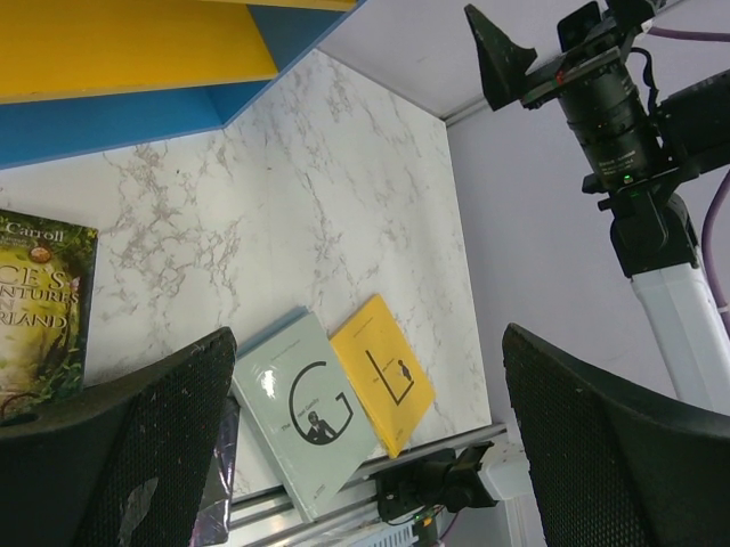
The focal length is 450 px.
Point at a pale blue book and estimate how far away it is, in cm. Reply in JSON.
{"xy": [292, 390], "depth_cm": 55.8}
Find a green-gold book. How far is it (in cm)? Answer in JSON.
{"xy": [47, 255], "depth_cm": 41.0}
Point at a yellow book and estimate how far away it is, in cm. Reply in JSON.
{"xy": [394, 390], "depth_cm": 71.4}
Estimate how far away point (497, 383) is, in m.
0.96
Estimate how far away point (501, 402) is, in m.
0.95
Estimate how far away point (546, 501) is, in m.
0.11
